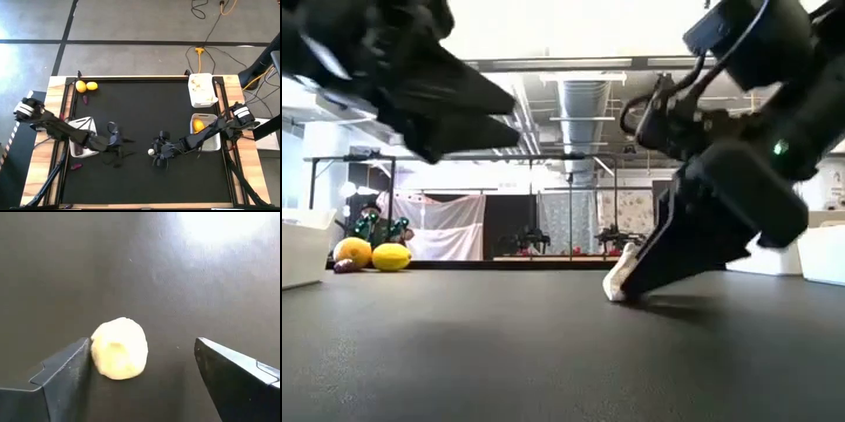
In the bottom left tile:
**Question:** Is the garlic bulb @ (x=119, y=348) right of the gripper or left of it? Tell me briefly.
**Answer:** Relative to the end effector, the garlic bulb @ (x=119, y=348) falls on the left.

